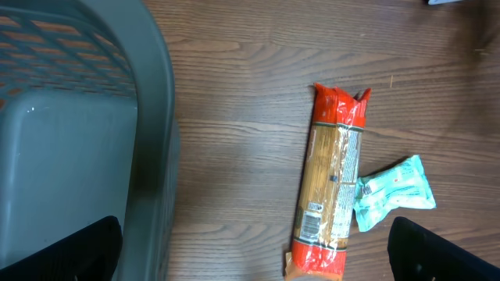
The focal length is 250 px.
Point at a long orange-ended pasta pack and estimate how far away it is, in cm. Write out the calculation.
Location: (332, 183)
Endpoints: (301, 180), (354, 188)
Span in the image = sqrt((354 - 301)**2 + (188 - 180)**2) = 54 px
Real span ~ 7.8 cm
Distance from the camera = focal length * real span / span in the image = 250 * 7.8 / 54 = 36.1 cm
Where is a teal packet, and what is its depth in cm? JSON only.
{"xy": [394, 191], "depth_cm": 38.8}
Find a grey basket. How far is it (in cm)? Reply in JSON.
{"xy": [152, 117], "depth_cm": 13.0}
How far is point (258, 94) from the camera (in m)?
0.40
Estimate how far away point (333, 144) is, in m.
0.37
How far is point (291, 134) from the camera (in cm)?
40.3
